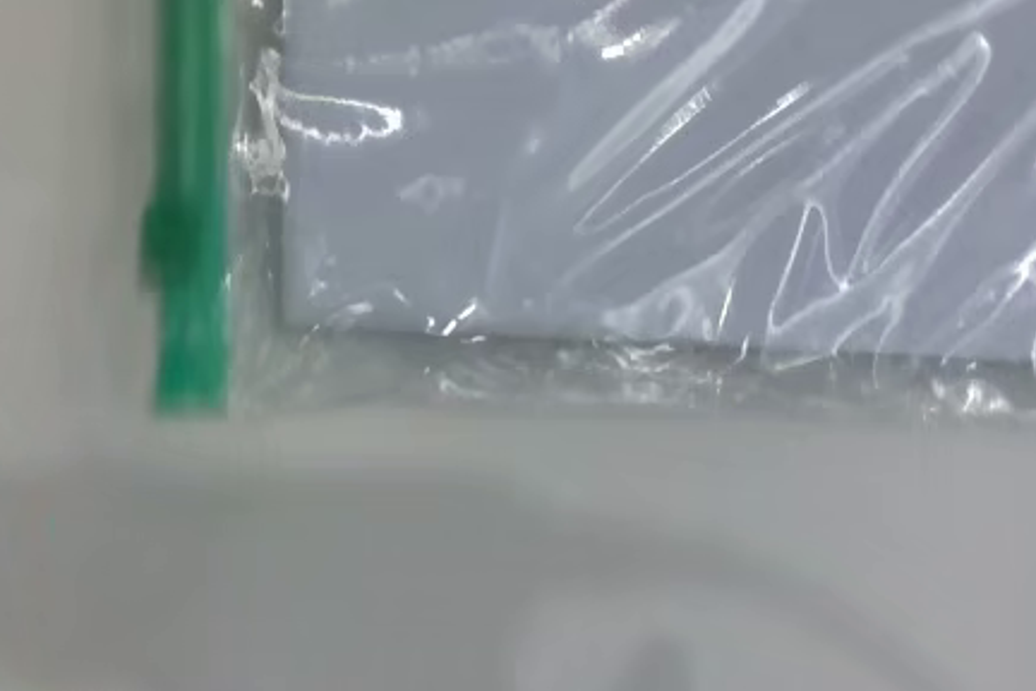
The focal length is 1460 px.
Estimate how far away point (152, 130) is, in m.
0.232
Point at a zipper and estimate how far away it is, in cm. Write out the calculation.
Pixel: (185, 125)
Edges: (157, 161), (226, 161)
Size in pixels = 226 - 157 = 69 px
Real size: about 1.1 cm
Depth = focal length * real size / size in pixels = 1460 * 1.1 / 69 = 23.3 cm
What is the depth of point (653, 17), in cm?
24.5
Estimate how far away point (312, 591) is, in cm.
23.8
